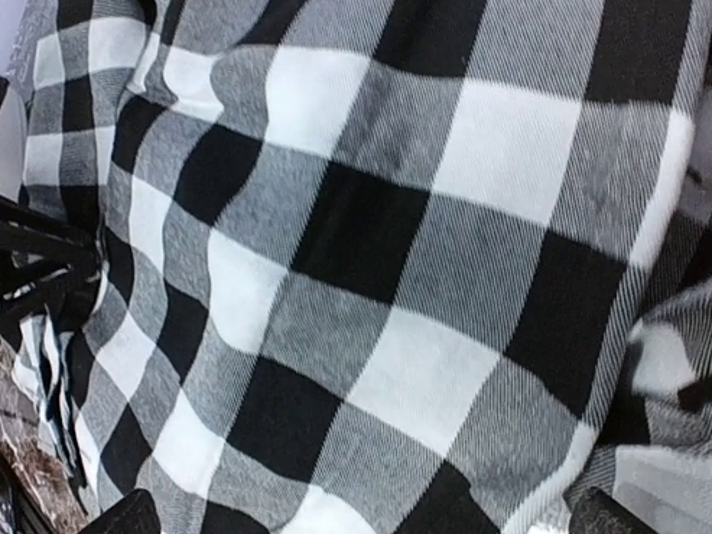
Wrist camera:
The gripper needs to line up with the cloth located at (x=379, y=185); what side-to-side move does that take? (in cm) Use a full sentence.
The lateral shift required before the jaws line up with the cloth located at (x=379, y=185) is 0.4 centimeters to the right.
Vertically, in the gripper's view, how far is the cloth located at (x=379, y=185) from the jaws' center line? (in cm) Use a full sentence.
To line the gripper up with the cloth located at (x=379, y=185) in its own frame, it must move 4.3 centimeters up.
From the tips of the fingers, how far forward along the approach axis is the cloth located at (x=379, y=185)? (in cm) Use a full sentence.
The fingertips would draw level with the cloth located at (x=379, y=185) after a forward move of 9.9 centimeters.
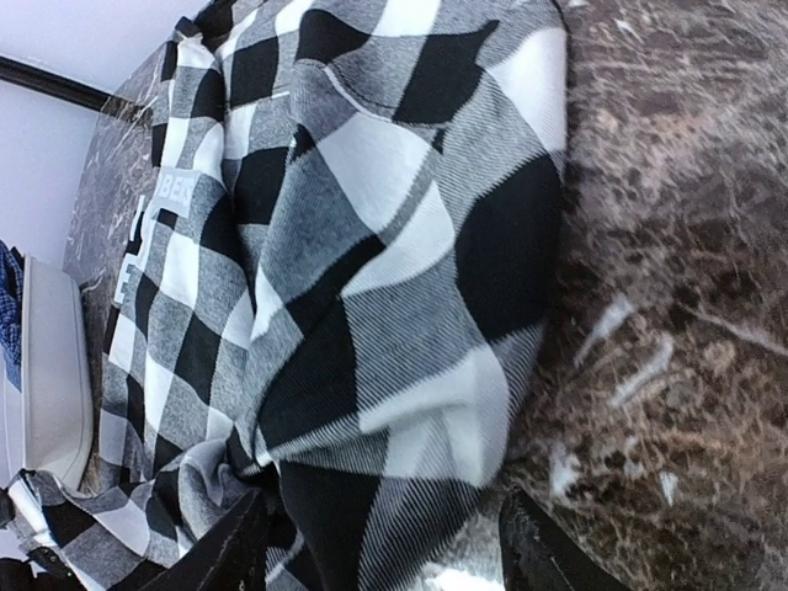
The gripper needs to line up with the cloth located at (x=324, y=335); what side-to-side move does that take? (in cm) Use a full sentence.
The lateral shift required before the jaws line up with the cloth located at (x=324, y=335) is 1.8 centimeters to the left.
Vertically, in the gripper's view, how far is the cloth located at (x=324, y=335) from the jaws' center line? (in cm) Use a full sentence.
To line the gripper up with the cloth located at (x=324, y=335) in its own frame, it must move 2.3 centimeters up.
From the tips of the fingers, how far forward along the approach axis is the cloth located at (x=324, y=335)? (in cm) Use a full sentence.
The fingertips would draw level with the cloth located at (x=324, y=335) after a forward move of 4.5 centimeters.
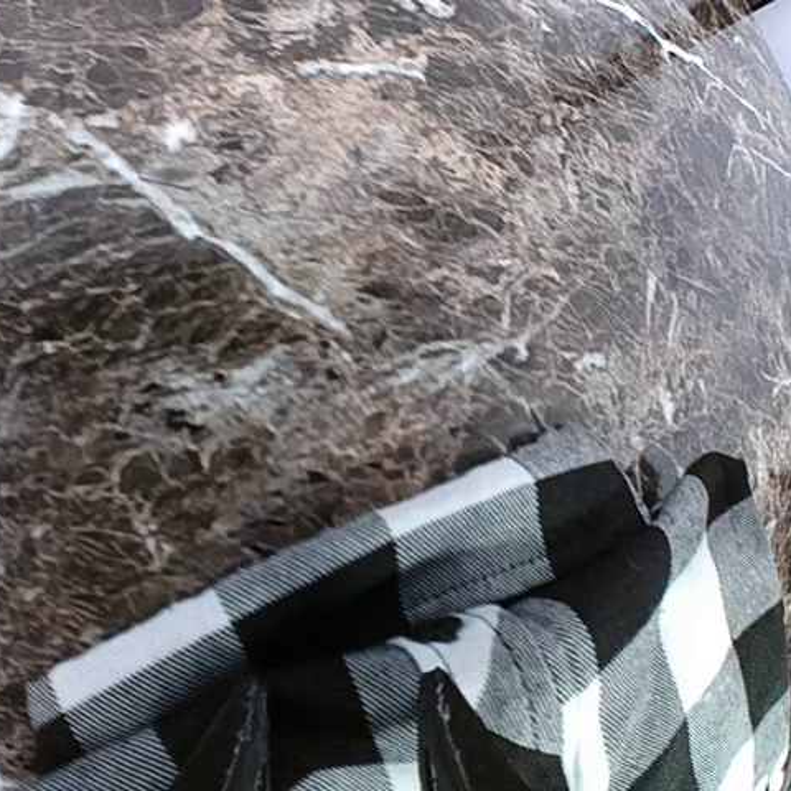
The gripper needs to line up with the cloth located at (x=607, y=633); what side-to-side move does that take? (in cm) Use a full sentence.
The lateral shift required before the jaws line up with the cloth located at (x=607, y=633) is 5.9 centimeters to the right.
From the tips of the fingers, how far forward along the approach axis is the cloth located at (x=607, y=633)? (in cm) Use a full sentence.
The fingertips would draw level with the cloth located at (x=607, y=633) after a forward move of 1.6 centimeters.
